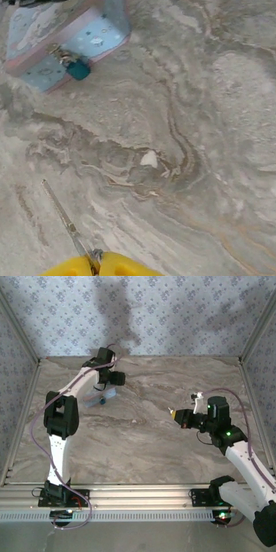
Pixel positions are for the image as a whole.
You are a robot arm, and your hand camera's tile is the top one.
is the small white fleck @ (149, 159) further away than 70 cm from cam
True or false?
False
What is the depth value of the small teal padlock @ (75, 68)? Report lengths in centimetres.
47.0
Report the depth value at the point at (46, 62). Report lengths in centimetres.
46.6
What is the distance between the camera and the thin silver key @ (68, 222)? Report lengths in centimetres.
38.6
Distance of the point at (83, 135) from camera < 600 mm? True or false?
True
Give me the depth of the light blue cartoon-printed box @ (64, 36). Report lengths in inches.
17.1
